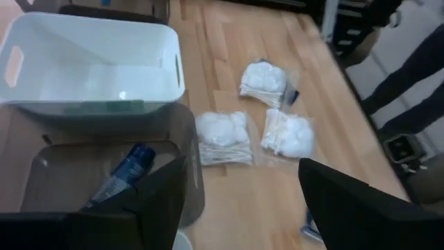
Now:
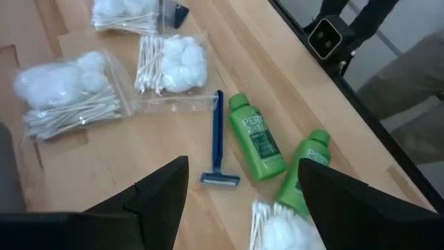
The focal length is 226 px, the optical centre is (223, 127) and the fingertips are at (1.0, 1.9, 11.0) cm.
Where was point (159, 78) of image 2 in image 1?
[279, 144]
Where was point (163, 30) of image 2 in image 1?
[283, 106]
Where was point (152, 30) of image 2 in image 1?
[278, 105]
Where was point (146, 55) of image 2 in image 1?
[272, 123]
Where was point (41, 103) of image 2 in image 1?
[210, 141]
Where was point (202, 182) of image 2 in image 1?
[302, 232]
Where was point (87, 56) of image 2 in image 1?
[237, 114]
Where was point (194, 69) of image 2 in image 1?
[304, 145]
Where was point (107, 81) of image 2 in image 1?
[247, 136]
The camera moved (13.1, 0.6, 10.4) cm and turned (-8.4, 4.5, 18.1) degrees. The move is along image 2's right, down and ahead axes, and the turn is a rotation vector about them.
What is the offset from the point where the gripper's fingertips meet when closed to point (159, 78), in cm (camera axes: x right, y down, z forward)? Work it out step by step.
Match in image 1: (279, 144)
Lens distortion: small
Without the rotation = (279, 144) rotated by (8.4, -4.5, -18.1) degrees = (258, 96)
Shift in x = 258 − 159 = 99 px
Pixels from centre = 258 − 223 = 35 px
Depth = (focal length × move right − pixels from centre × move ahead) / shift = (226 × 13.1 − 35 × 10.4) / 99 = (2960.6 − 364) / 99 = 2596.6 / 99 = 26.2 cm
Right of the camera ≈ -7.6 cm
Down from the camera ≈ -5.6 cm
Offset = (right, down, depth) − fingertips = (-7.6, -5.6, 26.2) − (1.0, 1.9, 11.0) = (-8.6, -7.5, 15.2) cm
Would closing now pinch that exact spot? no
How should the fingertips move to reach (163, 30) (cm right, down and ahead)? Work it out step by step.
Match in image 1: (283, 106)
Lens distortion: small
Without the rotation = (283, 106) rotated by (8.4, -4.5, -18.1) degrees = (251, 58)
Shift in x = 251 − 163 = 88 px
Pixels from centre = 251 − 223 = 28 px
Depth = (focal length × move right − pixels from centre × move ahead) / shift = (226 × 13.1 − 28 × 10.4) / 88 = (2960.6 − 291.2) / 88 = 2669.4 / 88 = 30.3 cm
Right of the camera ≈ -8.2 cm
Down from the camera ≈ -13.1 cm
Offset = (right, down, depth) − fingertips = (-8.2, -13.1, 30.3) − (1.0, 1.9, 11.0) = (-9.2, -15.0, 19.3) cm
Would closing now pinch that exact spot? no
